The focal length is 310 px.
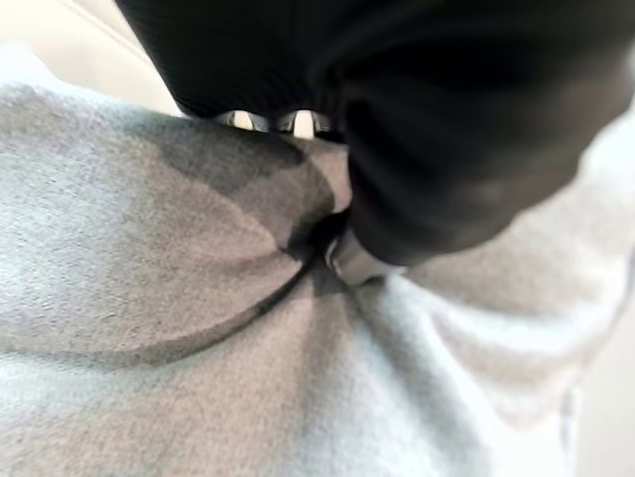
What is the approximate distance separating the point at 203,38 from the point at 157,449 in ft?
0.295

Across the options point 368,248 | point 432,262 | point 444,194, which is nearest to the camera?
point 444,194

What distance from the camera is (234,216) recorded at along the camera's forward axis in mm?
85

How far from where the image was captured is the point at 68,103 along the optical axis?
75mm

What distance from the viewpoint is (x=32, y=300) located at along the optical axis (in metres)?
0.072

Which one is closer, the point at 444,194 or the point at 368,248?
the point at 444,194

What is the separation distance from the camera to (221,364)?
0.269 ft

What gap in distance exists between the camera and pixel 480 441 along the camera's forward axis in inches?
3.54

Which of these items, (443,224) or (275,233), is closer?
(443,224)

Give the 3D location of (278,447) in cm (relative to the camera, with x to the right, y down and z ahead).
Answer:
(-1.2, 4.9, 7.9)

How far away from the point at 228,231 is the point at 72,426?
0.190 ft

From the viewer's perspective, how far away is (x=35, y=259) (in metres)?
0.072

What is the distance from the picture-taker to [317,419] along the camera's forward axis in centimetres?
8.4

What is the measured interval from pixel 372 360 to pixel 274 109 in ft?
0.243

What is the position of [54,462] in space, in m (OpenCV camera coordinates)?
(-0.060, 0.046, 0.069)

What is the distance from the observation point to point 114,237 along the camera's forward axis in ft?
0.249

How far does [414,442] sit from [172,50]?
112 mm

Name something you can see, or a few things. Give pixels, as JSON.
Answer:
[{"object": "grey cloth", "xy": [198, 328]}]
